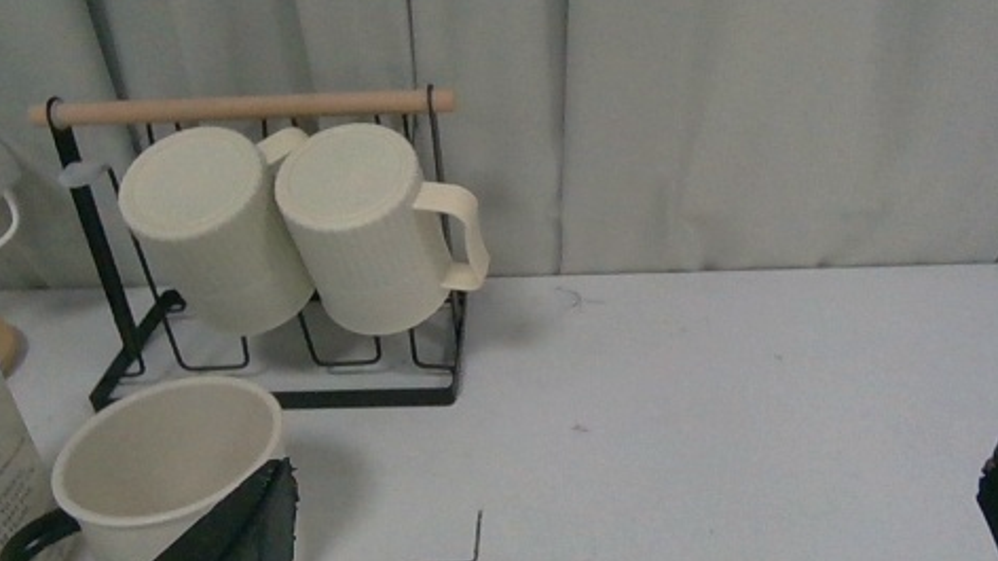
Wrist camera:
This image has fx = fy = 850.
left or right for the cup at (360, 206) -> Left.
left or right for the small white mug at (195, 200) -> Left.
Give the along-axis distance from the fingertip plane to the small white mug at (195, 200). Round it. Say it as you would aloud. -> Thirty-one centimetres.
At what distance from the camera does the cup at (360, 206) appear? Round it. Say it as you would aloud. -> Forty-two centimetres.
